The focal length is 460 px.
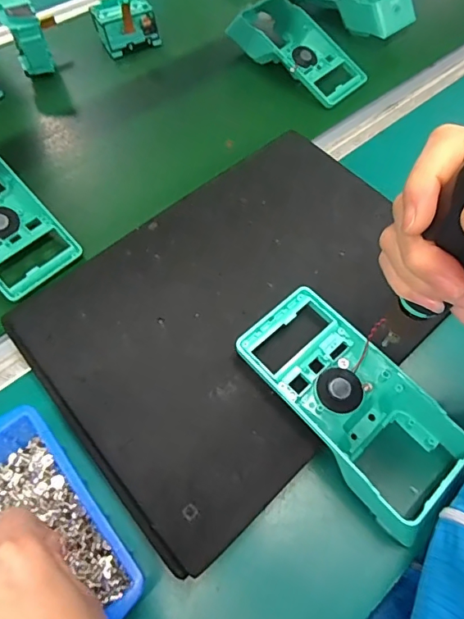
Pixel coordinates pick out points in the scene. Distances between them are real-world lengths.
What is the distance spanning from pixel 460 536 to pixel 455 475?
0.180 feet

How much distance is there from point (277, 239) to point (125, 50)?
380 millimetres

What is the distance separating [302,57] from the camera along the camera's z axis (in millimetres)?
566

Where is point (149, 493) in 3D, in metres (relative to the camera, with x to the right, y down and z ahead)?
(-0.056, 0.125, 0.324)

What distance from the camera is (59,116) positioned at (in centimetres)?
56.6

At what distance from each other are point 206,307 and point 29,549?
0.209m

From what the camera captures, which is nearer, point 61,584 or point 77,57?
point 61,584

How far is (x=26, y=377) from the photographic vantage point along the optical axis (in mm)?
391

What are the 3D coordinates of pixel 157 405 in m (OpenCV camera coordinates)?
(-0.056, 0.071, 0.352)

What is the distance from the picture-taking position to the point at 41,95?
0.572 meters

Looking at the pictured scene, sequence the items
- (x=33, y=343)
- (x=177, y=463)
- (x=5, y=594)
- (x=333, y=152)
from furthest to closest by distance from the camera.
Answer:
(x=333, y=152), (x=33, y=343), (x=177, y=463), (x=5, y=594)

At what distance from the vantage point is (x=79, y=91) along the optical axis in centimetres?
57.7

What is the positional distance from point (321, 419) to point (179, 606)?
0.195 m

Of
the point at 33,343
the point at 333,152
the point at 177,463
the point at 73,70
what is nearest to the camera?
the point at 177,463

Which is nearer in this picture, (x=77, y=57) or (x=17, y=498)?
(x=17, y=498)

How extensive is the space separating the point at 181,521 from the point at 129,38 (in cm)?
58.3

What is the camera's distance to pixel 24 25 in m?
0.524

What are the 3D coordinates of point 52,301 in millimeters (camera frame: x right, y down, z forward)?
(-150, -8, 389)

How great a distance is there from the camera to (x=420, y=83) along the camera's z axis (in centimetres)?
58.1

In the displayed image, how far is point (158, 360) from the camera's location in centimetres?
36.9

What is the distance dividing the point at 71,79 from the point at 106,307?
36.9cm

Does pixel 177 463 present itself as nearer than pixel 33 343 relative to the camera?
Yes

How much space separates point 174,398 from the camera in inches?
14.01
